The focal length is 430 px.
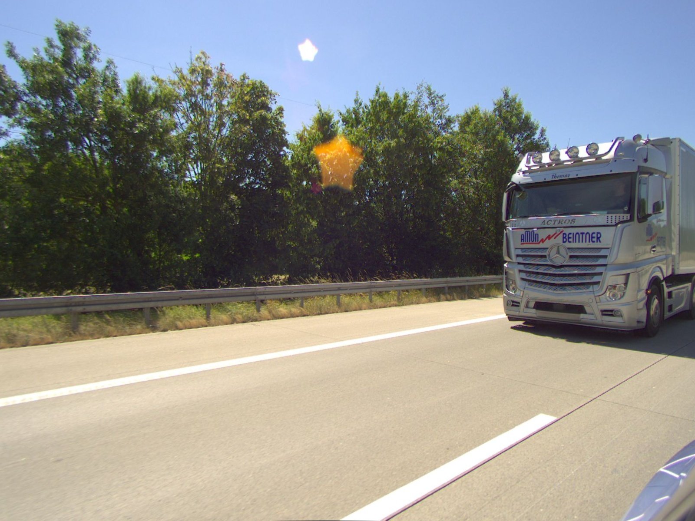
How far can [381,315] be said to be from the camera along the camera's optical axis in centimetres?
1065

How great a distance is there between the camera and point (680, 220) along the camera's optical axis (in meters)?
9.58

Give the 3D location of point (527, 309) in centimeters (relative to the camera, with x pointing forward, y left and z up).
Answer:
(920, -375, -99)

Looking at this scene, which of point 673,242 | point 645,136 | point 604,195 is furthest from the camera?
point 604,195

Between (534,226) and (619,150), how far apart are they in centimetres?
196

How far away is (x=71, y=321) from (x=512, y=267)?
9.11 metres

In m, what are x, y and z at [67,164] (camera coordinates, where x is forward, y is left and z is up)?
(12.78, 8.55, 2.84)

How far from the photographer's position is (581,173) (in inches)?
331

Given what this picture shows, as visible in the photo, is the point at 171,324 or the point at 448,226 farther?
the point at 448,226

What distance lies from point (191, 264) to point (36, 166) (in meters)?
5.31

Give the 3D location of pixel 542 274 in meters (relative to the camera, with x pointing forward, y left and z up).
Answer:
(8.93, -3.94, -0.27)

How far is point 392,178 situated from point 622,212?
1160 cm

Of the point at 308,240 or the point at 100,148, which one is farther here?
the point at 308,240

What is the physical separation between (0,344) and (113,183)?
6221mm

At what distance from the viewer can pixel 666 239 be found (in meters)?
8.85

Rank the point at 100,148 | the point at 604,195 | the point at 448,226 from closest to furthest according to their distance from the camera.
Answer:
the point at 604,195, the point at 100,148, the point at 448,226

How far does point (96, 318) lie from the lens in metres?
8.44

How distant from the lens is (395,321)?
9.69 m

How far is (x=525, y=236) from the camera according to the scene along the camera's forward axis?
925 cm

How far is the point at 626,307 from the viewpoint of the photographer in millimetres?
7901

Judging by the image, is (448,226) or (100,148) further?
(448,226)

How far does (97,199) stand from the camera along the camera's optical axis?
476 inches

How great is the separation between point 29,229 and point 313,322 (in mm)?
7736
